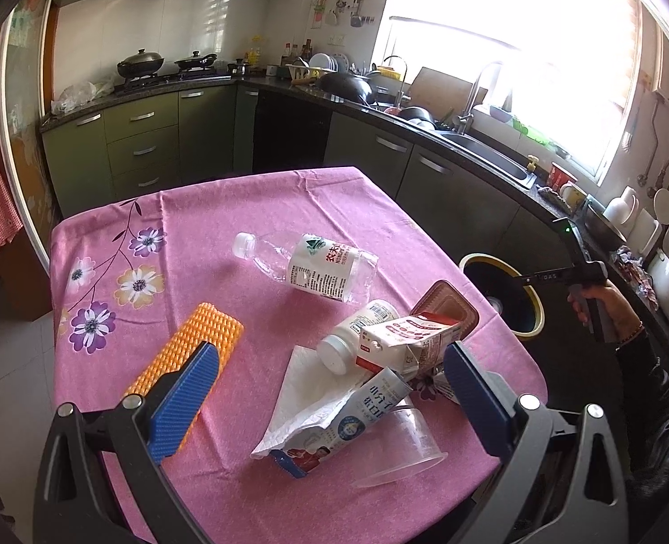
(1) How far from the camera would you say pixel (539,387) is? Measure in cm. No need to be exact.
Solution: Roughly 28cm.
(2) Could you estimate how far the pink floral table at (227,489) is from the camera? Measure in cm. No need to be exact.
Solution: It's 16cm away.
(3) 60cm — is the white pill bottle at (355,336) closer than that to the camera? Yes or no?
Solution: Yes.
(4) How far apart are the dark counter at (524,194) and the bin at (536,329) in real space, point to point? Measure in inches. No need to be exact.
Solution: The distance is about 17in.
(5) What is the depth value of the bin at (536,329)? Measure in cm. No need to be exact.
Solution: Roughly 43cm.
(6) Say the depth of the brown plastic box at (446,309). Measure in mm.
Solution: It's about 287mm away.
